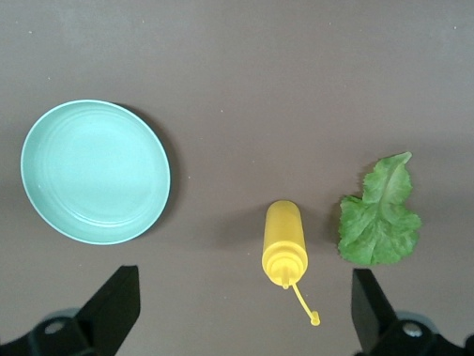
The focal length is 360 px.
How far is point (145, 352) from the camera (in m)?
0.556
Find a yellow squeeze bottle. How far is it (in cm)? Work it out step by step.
Pixel: (283, 241)
Edge pixels: (263, 269), (308, 261)
Size in the image = sqrt((308 - 263)^2 + (269 - 261)^2) = 46 px
True size ≈ 4.6 cm
Distance = focal length * true size / size in the image = 360 * 4.6 / 46 = 36.0 cm
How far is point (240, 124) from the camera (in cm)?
48.5
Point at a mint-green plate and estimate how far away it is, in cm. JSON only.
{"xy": [96, 171], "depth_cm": 49.7}
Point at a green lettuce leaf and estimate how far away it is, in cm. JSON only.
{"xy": [378, 218], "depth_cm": 49.8}
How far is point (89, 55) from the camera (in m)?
0.471
